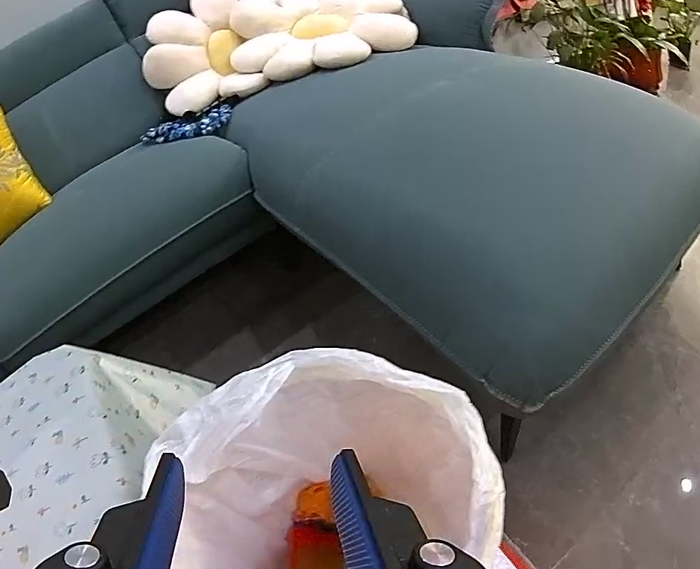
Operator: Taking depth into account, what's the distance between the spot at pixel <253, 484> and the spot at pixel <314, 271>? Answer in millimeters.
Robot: 869 millimeters
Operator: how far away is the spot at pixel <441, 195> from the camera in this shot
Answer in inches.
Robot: 24.2 inches
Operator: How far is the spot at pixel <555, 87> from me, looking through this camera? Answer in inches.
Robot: 31.2 inches
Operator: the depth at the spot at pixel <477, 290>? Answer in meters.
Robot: 0.522 meters
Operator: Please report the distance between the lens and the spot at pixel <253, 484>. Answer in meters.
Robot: 0.375 meters
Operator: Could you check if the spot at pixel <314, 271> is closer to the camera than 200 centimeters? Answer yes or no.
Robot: yes
